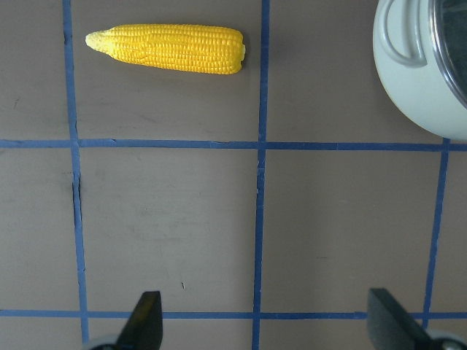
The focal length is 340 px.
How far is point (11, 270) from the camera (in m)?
0.456
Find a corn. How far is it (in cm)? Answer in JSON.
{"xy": [167, 48], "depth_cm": 37.3}
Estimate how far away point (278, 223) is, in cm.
45.0
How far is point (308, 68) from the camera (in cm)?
41.9
